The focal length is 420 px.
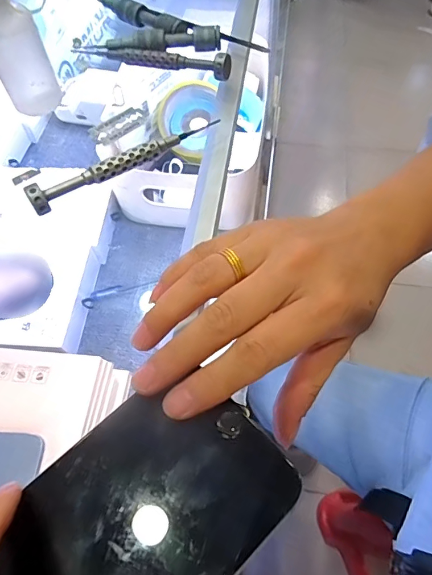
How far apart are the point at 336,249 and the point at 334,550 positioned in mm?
946

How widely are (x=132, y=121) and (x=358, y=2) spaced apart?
2.192m

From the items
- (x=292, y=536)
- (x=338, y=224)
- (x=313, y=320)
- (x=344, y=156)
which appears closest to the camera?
(x=313, y=320)

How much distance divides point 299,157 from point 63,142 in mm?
1011

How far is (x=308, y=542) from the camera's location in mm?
928

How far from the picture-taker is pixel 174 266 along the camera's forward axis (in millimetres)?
203

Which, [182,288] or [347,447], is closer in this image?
[182,288]

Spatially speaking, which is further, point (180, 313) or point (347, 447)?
point (347, 447)

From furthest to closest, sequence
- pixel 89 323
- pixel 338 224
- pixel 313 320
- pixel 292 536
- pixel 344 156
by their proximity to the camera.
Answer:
1. pixel 344 156
2. pixel 292 536
3. pixel 89 323
4. pixel 338 224
5. pixel 313 320

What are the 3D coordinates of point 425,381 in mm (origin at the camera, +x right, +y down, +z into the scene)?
(275, 122, 551)

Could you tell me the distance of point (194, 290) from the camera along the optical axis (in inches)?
7.24

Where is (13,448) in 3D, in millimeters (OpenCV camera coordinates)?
(-173, 137, 369)

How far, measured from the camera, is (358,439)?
526 mm

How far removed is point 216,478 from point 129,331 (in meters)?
0.361

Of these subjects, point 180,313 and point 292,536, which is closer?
point 180,313

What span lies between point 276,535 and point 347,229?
918mm

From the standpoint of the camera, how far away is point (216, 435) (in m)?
0.171

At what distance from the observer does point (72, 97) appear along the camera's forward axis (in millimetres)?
672

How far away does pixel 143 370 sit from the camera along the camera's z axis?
17.8 cm

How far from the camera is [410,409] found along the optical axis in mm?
522

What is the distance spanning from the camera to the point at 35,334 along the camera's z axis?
0.458m

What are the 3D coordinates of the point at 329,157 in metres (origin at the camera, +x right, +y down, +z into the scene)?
(0.414, -0.476, 1.493)

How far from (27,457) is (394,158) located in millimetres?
1503
